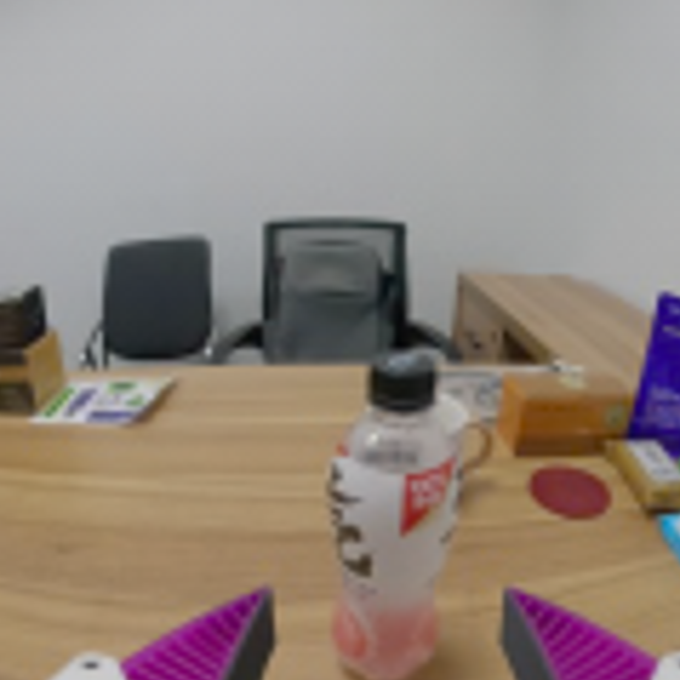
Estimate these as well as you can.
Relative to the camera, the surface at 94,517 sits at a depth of 41.7 centimetres.
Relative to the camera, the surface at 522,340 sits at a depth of 98.3 centimetres.
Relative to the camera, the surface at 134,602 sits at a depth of 32.2 centimetres.
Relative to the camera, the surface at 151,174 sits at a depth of 165.1 centimetres.
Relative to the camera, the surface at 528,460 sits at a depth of 51.6 centimetres.
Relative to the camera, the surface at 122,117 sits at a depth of 157.1 centimetres.
